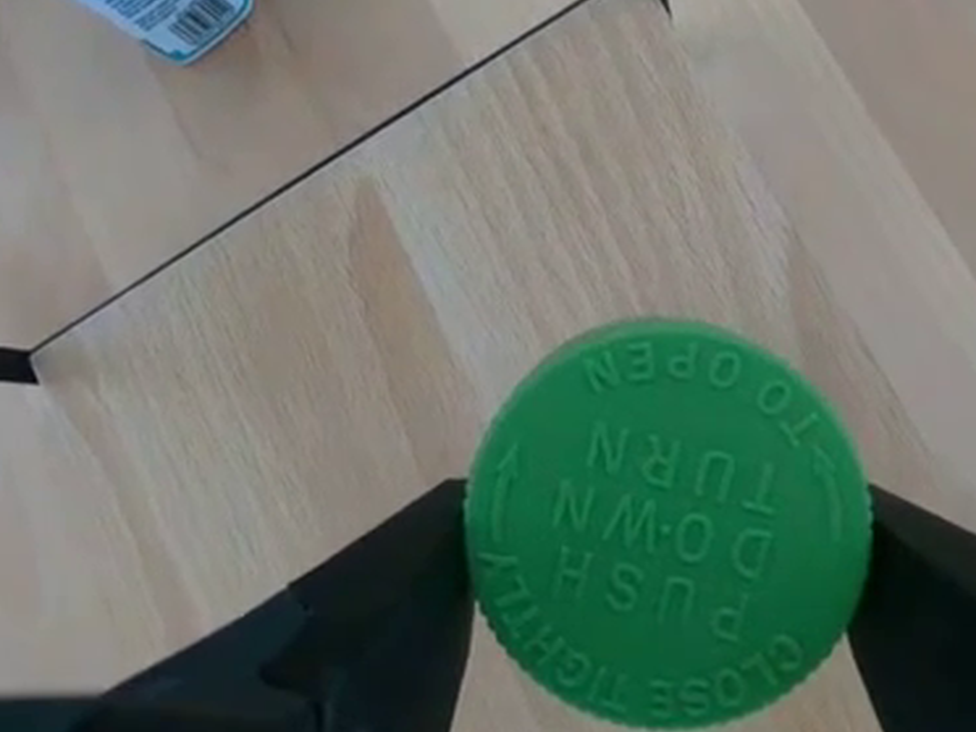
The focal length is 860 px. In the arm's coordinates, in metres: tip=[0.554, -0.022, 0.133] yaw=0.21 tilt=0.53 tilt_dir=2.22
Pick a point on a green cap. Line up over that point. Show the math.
Green cap: pixel (665, 526)
Spot straight below the gripper: (663, 518)
Error right in the picture ≈ 0.003 m
Error up in the picture ≈ 0.000 m
Picture right, in the arm's axes = (cos(yaw), sin(yaw)) = (cos(0.21), sin(0.21)) = (0.978, 0.208)
Picture up, in the arm's axes = (-sin(yaw), cos(yaw)) = (-0.208, 0.978)
Move = error right × picture right + error up × picture up = 0.003 × (0.978, 0.208) + 0.000 × (-0.208, 0.978) = (0.003, 0.001) m
Target = tip + move = (0.554, -0.022) + (0.003, 0.001) = (0.557, -0.021) m
Length of the move = √(0.003² + 0.001²) = 0.003 m
Lined up before the move (within 0.02 m)? 0.003 < 0.02, so yes
